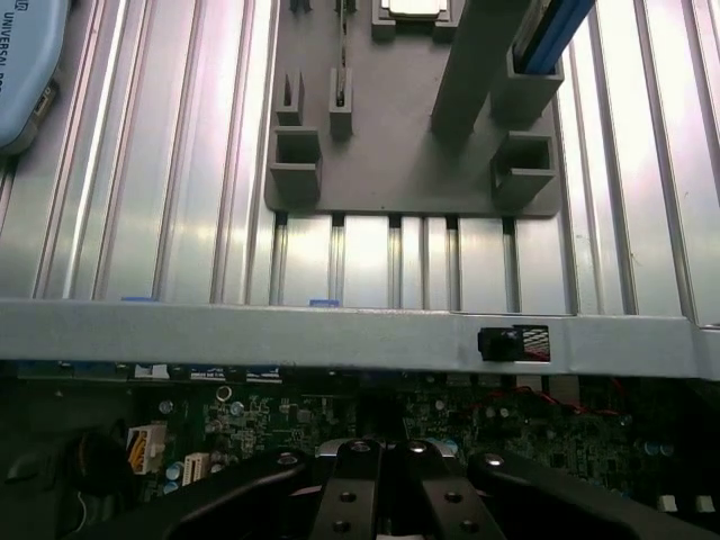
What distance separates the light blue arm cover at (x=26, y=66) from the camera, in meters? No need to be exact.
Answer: Looks like 0.31 m.
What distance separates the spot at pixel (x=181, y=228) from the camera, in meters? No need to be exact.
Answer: Looks like 0.31 m.
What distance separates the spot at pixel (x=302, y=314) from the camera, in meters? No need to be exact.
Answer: Looks like 0.12 m.
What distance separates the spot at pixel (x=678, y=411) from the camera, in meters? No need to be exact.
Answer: Looks like 0.26 m.
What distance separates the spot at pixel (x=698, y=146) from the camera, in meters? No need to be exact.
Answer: Looks like 0.33 m.
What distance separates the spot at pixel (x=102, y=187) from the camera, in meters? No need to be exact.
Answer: Looks like 0.32 m.
